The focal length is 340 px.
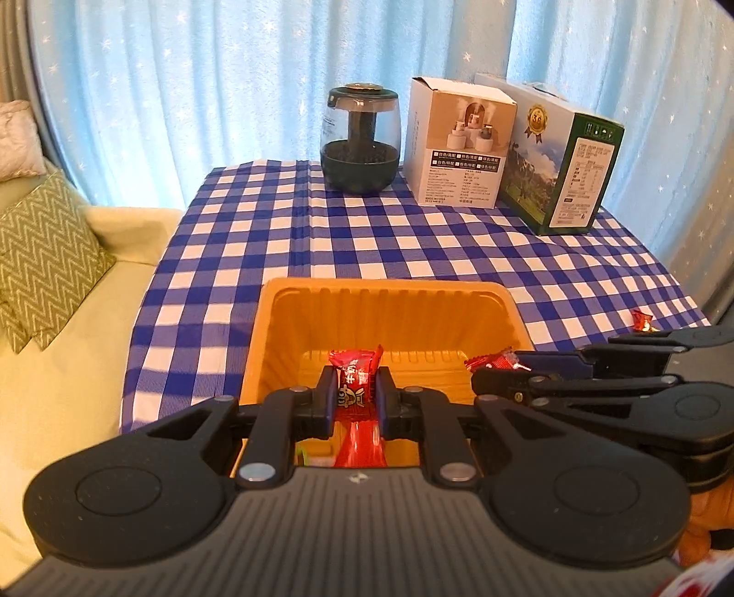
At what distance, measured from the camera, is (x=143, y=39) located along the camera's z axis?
22.41 inches

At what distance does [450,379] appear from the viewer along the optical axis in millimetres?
290

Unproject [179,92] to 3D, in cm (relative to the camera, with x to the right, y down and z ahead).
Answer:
(-44.9, -49.8, 66.9)

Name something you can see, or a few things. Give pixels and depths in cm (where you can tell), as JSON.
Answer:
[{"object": "orange plastic tray", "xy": [275, 340], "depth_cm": 24.8}, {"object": "white box", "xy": [459, 143], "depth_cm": 44.2}, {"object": "red wrapped candy", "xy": [356, 368], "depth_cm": 14.6}, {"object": "green box", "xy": [564, 161], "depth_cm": 38.2}, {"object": "dark glass humidifier", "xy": [363, 138]}, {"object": "green zigzag cushion", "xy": [41, 244]}]

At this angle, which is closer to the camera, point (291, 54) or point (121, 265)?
point (291, 54)

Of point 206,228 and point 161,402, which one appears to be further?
point 206,228

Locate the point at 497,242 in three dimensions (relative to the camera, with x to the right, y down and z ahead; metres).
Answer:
(0.195, -0.066, 0.445)

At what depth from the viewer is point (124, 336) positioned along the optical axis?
2.249 ft

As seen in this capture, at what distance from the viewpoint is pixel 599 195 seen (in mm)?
434

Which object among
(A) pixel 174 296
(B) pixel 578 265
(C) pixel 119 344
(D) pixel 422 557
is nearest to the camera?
(D) pixel 422 557

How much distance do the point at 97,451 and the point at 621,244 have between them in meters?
0.687

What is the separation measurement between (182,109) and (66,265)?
533 millimetres

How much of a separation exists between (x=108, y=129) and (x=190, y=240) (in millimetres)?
768

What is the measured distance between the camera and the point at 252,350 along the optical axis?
224mm

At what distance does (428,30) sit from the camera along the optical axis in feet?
1.925

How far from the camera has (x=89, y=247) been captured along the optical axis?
76.7 cm

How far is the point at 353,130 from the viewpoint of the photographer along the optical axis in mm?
469

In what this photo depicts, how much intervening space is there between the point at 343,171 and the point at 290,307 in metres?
0.291
